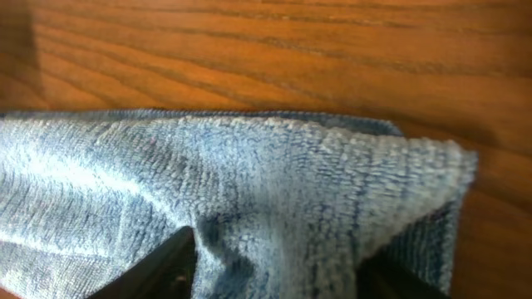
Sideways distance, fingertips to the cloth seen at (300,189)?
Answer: 0.013 m to the right
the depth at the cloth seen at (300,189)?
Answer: 0.095 m
